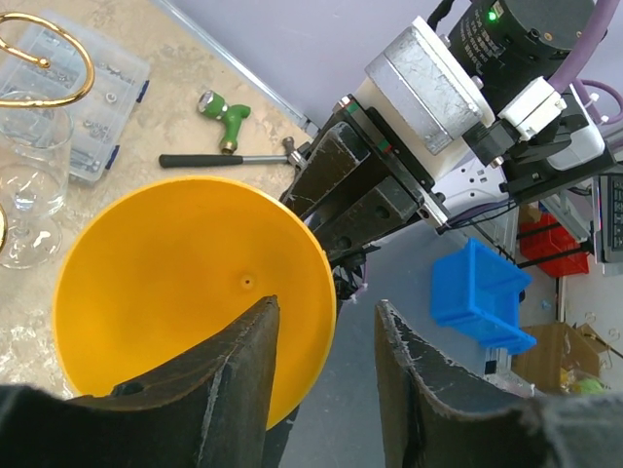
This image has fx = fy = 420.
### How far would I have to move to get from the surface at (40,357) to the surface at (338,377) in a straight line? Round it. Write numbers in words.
thirty-nine centimetres

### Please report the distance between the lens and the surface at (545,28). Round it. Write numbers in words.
nineteen centimetres

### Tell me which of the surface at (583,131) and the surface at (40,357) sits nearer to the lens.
the surface at (583,131)

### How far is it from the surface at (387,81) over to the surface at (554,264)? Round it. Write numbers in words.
two hundred ninety-nine centimetres

